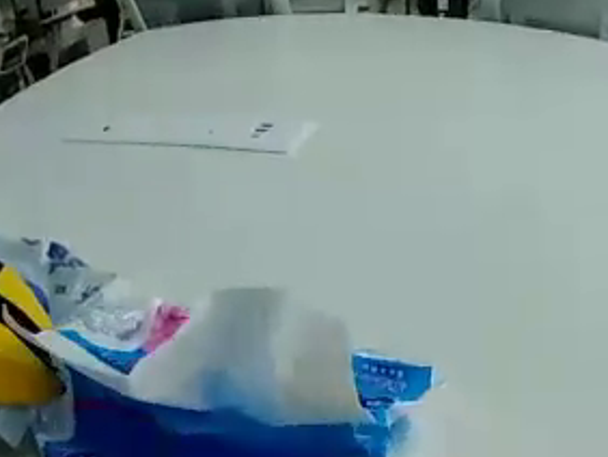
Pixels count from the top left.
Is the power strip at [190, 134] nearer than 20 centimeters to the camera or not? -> No
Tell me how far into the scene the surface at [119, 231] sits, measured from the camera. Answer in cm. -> 30.3 centimeters or so.
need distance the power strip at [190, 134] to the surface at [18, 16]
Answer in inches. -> Best guess: 206.5 inches.
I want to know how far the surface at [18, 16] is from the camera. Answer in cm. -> About 394.5 centimeters from the camera.
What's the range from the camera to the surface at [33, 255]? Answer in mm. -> 276 millimeters from the camera.
